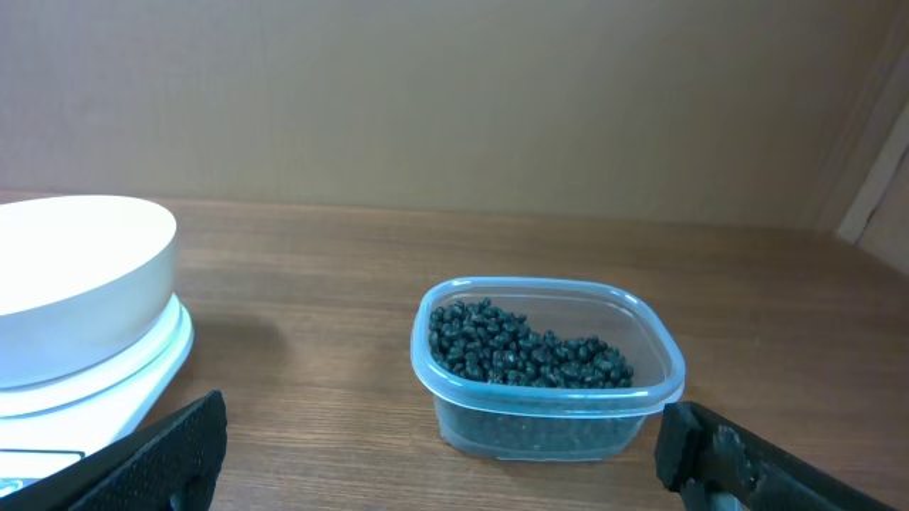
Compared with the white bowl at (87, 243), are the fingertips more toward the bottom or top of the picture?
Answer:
bottom
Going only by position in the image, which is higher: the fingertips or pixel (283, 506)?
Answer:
the fingertips
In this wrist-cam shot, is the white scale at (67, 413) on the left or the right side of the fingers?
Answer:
left
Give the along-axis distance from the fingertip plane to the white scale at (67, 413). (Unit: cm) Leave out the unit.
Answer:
13.5
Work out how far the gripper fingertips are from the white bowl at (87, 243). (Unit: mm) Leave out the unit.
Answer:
391
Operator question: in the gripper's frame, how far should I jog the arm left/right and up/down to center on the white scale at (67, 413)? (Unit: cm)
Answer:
left by 22.9, down by 12.9
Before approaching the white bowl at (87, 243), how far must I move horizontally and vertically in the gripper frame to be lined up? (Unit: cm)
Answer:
left by 28.7, down by 7.0
